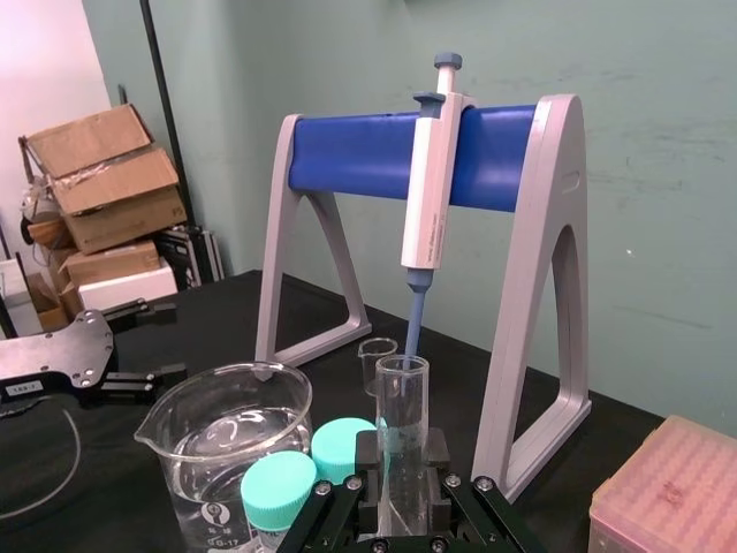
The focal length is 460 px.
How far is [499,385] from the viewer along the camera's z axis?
11.79 inches

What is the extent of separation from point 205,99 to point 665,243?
1.410m

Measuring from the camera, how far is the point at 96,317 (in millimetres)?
379

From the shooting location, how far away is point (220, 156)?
1.538 metres

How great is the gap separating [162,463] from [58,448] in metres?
0.255

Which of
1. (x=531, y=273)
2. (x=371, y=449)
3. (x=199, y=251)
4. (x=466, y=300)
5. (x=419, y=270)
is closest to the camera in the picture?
(x=371, y=449)

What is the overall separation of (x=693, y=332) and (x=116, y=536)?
694mm

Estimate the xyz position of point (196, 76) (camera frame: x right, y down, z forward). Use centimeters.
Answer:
(-58.5, -68.7, 149.1)

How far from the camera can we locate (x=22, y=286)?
1124mm

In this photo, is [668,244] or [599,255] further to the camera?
[599,255]

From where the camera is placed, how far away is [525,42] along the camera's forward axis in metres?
0.664

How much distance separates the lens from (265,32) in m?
1.134

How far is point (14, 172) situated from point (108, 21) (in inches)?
33.78

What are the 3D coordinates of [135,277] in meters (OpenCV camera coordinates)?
(-0.866, -0.025, 1.644)

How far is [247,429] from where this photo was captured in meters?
0.289

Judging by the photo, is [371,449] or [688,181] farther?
[688,181]

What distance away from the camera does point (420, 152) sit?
0.305 meters

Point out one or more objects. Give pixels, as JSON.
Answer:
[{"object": "beaker", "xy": [225, 467]}]
